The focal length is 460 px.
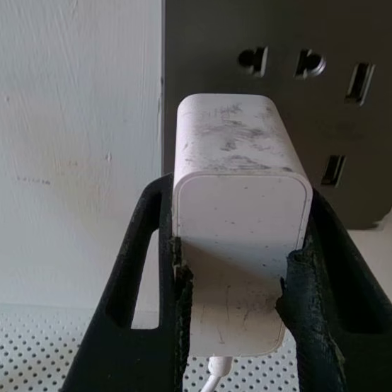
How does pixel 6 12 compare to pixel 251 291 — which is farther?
pixel 6 12

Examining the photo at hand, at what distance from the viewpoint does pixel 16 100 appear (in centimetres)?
15.6

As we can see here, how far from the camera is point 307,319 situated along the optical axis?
0.092 m

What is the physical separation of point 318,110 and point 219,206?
0.226ft

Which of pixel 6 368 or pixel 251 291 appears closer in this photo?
pixel 251 291

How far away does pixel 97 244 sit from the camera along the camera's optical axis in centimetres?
19.7

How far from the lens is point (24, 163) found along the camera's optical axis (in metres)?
0.171

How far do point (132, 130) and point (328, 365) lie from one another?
0.363 feet

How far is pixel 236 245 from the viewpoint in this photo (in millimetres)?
105

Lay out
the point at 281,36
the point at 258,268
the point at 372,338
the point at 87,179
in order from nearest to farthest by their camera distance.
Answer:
the point at 372,338 → the point at 258,268 → the point at 281,36 → the point at 87,179

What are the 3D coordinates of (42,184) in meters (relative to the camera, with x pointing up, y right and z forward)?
(0.004, -0.060, 0.178)

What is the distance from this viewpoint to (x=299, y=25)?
5.31 inches

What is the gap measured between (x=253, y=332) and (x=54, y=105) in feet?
0.327

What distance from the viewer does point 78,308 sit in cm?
22.5

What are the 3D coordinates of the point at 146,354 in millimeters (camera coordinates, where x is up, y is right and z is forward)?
(-27, -9, 78)

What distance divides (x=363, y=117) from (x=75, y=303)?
15.5 cm

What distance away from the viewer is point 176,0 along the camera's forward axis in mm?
130

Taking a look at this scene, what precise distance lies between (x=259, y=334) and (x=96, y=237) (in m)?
0.099

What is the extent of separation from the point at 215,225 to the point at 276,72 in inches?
2.52

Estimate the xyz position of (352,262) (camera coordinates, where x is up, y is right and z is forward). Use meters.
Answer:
(-0.014, 0.033, 0.097)

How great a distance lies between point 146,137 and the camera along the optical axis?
166 mm

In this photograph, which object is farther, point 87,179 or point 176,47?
point 87,179

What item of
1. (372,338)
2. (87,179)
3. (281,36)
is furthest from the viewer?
(87,179)
